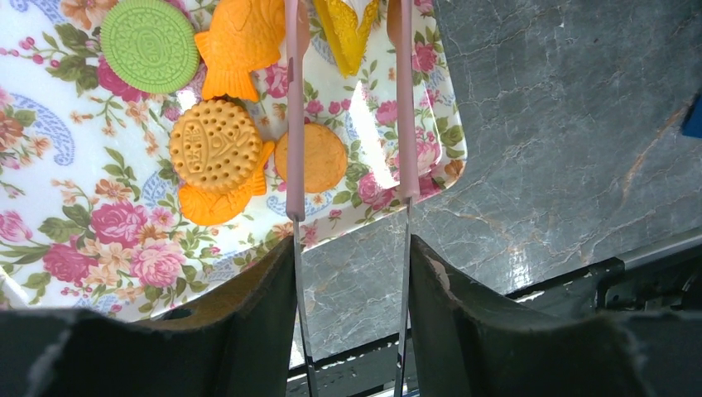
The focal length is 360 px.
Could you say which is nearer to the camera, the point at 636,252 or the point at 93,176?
the point at 93,176

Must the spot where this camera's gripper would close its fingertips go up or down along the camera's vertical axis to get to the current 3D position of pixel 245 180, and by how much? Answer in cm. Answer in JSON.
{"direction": "up", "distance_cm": 2.9}

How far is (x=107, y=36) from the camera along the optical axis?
17.0 centimetres

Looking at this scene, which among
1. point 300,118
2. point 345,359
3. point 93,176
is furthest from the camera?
point 345,359

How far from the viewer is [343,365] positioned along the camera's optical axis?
28.5 centimetres

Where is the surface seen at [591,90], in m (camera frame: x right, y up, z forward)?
(0.161, 0.075, 0.243)

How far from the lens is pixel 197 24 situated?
18.1cm

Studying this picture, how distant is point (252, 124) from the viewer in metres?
0.186

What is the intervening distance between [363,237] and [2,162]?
0.205m

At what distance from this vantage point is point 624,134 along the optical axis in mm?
261

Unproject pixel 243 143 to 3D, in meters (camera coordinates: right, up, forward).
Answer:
(-0.058, 0.029, 0.185)

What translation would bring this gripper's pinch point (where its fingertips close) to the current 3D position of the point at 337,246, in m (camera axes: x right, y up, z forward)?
(-0.011, -0.014, 0.098)

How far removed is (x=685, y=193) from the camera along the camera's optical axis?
0.293 meters

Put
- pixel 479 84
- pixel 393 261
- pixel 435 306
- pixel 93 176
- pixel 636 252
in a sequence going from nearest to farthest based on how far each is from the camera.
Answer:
pixel 435 306, pixel 93 176, pixel 479 84, pixel 393 261, pixel 636 252

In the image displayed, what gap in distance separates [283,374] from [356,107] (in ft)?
0.493

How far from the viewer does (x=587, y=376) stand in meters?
0.038

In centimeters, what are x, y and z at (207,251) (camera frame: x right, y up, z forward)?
(-9.5, -3.3, 22.6)

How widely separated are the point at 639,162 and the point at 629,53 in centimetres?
8.5

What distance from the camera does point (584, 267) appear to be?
30.3cm

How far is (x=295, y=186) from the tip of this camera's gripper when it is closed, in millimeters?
34

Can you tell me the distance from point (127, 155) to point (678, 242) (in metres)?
0.429

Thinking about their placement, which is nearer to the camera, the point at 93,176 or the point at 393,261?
the point at 93,176

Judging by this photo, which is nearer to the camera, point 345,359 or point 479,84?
point 479,84

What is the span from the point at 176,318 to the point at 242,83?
145mm

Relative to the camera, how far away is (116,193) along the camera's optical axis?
0.666 ft

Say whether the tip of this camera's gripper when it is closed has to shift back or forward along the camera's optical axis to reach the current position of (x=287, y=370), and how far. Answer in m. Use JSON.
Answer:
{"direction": "back", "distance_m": 0.030}

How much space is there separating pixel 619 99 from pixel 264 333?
0.283 m
